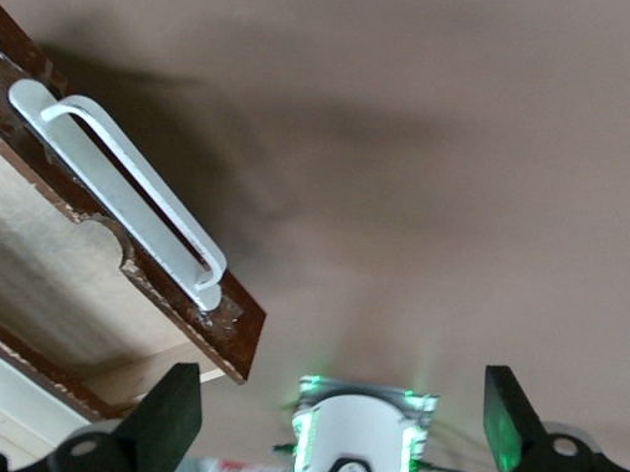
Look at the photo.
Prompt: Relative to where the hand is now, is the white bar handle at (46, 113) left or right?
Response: Left

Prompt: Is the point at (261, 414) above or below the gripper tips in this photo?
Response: Below

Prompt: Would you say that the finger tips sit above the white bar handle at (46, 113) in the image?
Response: No

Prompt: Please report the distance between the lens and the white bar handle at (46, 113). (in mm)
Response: 306 millimeters

